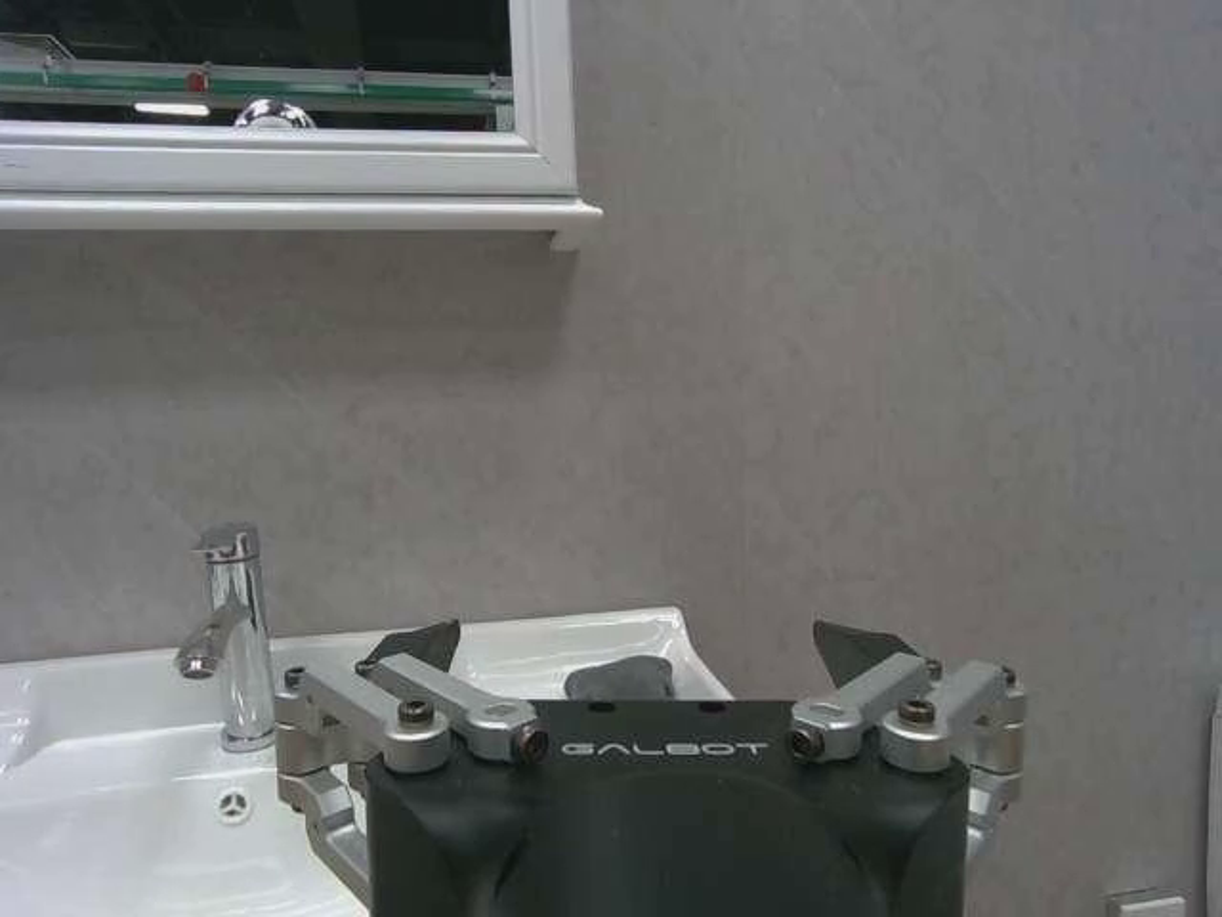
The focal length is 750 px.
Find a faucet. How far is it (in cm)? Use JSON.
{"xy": [226, 553], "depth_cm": 61.1}
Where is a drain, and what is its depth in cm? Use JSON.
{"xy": [235, 807], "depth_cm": 59.5}
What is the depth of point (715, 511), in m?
0.788
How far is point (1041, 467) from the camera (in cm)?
85.5
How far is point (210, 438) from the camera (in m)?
0.691
